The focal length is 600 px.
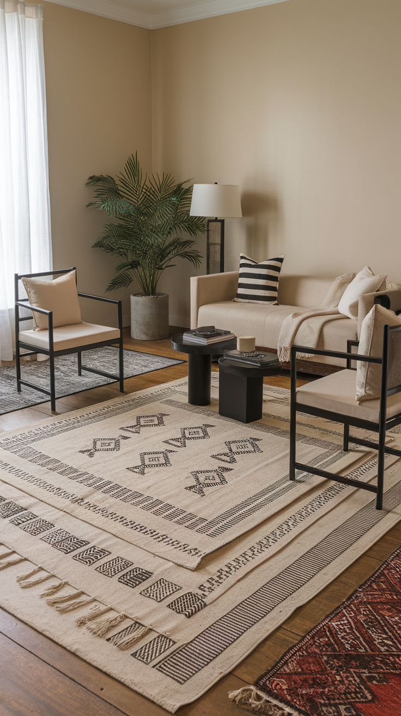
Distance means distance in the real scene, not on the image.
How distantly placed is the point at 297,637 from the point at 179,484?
1117 millimetres

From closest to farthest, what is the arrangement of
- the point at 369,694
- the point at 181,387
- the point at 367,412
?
the point at 369,694, the point at 367,412, the point at 181,387

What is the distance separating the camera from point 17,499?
2680 mm

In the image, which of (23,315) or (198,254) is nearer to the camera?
(23,315)

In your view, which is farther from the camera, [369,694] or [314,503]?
[314,503]

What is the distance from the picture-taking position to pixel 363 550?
2287 mm

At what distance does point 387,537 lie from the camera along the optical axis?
2391 mm

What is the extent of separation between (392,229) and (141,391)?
8.22ft

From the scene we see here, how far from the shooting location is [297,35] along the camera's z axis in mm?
5270

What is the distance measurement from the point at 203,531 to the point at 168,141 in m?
5.09

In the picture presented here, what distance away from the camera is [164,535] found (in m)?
2.40

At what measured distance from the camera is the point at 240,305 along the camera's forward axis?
5.17m

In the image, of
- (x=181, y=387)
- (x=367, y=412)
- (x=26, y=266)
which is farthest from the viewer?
(x=26, y=266)

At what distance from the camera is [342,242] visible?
17.4ft

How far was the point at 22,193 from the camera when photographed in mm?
5195

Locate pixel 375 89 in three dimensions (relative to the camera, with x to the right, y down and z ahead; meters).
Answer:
(1.44, -2.20, 4.90)

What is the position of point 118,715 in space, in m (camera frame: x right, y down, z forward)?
(-0.21, 0.93, 1.56)

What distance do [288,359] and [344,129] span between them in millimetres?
2137

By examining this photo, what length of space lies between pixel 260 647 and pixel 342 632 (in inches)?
10.6

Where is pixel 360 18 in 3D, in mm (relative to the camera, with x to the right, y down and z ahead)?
(1312, -2784, 4887)

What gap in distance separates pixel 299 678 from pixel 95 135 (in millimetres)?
5466

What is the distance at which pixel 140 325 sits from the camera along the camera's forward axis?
596cm
